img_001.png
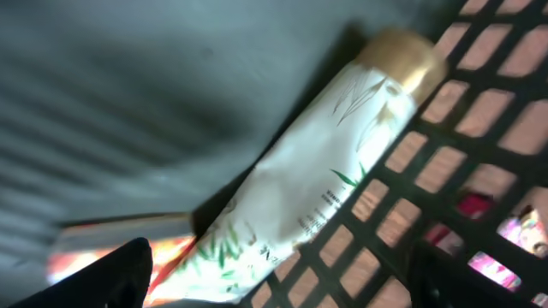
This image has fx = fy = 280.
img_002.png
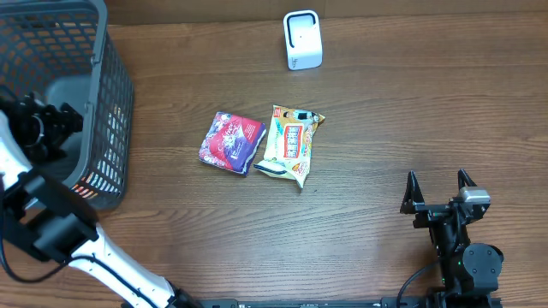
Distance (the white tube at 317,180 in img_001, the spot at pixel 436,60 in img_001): 9 cm
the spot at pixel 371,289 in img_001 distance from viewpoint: 15 cm
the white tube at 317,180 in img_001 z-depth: 16 cm
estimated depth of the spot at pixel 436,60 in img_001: 15 cm
